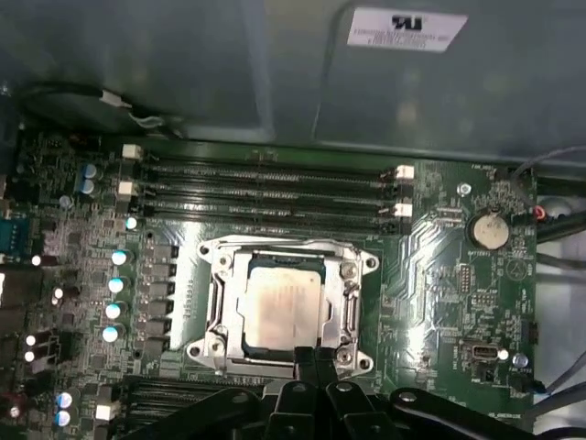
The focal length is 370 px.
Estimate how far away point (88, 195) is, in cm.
20.8
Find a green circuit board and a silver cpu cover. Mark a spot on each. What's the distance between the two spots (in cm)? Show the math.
Green circuit board: at (444, 297), depth ≈ 20.5 cm
Silver cpu cover: at (284, 295), depth ≈ 19.6 cm
Gap in the image plane ≈ 9.1 cm
Depth gap = 20.5 - 19.6 = 0.9 cm
Total distance = √(gap in the image plane² + depth gap²) = √(9.1² + 0.9²) = 9.1 cm
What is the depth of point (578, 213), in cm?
22.0
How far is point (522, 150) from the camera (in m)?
0.193
